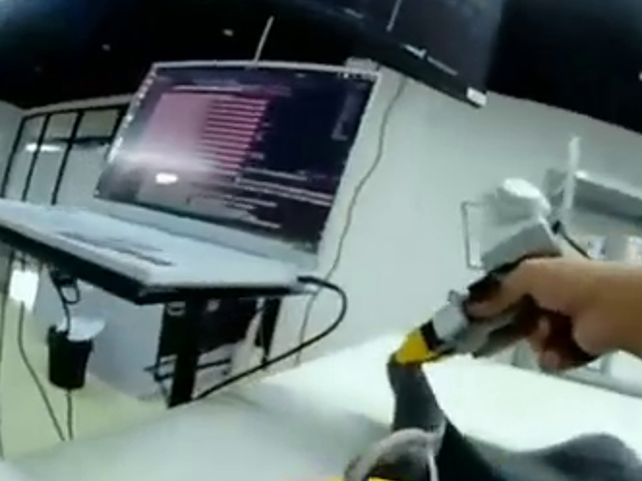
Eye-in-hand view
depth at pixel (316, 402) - 403 millimetres
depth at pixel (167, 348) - 1976 millimetres
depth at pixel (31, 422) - 1362 millimetres
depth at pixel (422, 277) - 2777 millimetres
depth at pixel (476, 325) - 304 millimetres
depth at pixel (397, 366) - 366 millimetres
